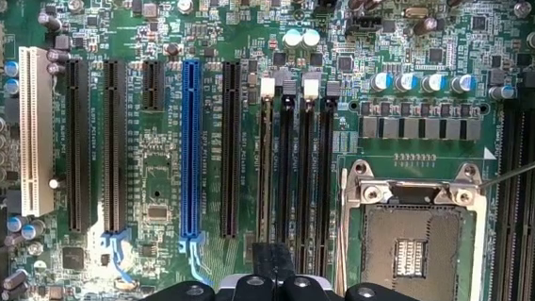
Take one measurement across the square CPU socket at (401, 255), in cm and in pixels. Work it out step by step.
Real size ≈ 5.0 cm
Edge pixels: (362, 255), (457, 257)
Apparent size = sqrt((457 - 362)^2 + (257 - 255)^2) = 95 px
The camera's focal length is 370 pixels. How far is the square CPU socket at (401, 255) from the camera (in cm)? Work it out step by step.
Depth = focal length * real size / apparent size = 370 * 5.0 / 95 = 19.5 cm
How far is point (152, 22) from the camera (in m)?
0.191
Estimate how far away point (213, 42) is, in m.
0.190
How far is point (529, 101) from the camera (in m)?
0.180
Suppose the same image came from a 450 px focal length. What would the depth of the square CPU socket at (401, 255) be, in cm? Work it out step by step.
Depth = focal length * real size / apparent size = 450 * 5.0 / 95 = 23.7 cm
